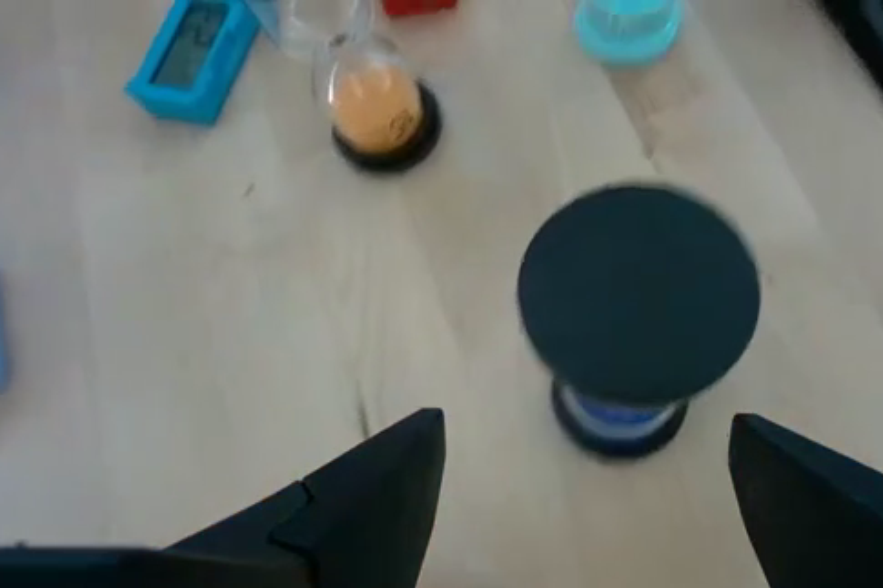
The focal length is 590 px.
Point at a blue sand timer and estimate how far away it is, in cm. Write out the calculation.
Location: (636, 37)
Opposite edges: (578, 32), (676, 32)
Span in the image = 676 − 578 = 98 px
Real span ≈ 4.0 cm
Depth = focal length × real span / span in the image = 590 × 4.0 / 98 = 24.1 cm
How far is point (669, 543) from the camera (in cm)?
19.2
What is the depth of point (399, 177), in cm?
24.3
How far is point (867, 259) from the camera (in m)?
0.213
